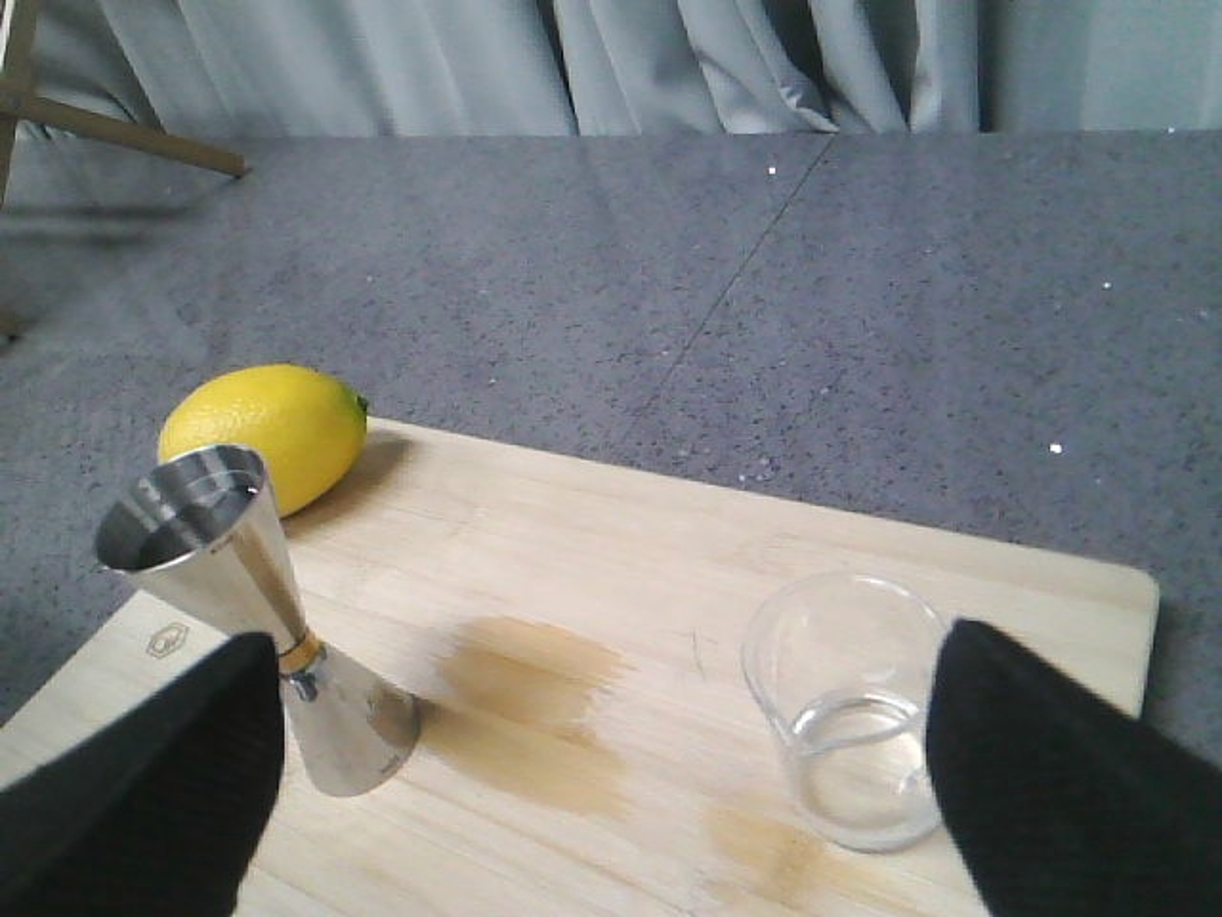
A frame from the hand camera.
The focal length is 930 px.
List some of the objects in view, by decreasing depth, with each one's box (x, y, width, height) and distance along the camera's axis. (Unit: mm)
1. gray curtain: [36, 0, 1186, 138], 850 mm
2. yellow lemon: [158, 365, 211, 151], 388 mm
3. wooden cutting board: [0, 420, 1157, 497], 298 mm
4. silver metal jigger: [95, 445, 325, 352], 268 mm
5. clear glass cup: [743, 573, 202, 279], 234 mm

